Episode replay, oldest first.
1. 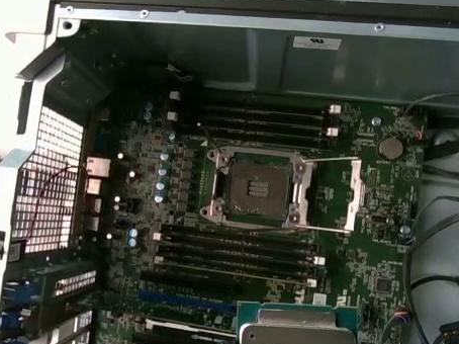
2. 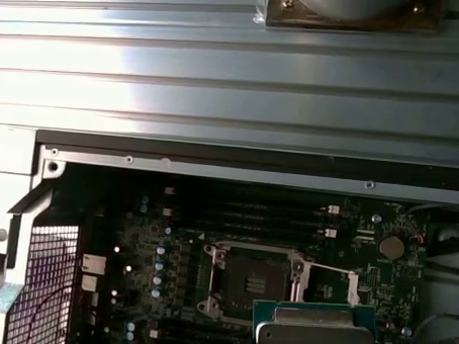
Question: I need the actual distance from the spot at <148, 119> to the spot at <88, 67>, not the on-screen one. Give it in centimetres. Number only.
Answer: 9.2

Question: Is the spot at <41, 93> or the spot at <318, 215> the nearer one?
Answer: spot at <318, 215>

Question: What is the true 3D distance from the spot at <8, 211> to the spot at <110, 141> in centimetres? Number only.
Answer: 8.5

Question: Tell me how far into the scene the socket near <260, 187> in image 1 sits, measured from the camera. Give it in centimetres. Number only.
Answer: 37.6

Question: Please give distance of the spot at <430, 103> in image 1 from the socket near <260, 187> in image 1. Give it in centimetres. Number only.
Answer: 16.6

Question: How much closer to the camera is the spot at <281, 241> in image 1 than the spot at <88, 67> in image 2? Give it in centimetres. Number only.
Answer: 6.5

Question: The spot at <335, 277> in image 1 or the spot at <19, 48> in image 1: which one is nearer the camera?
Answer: spot at <19, 48> in image 1

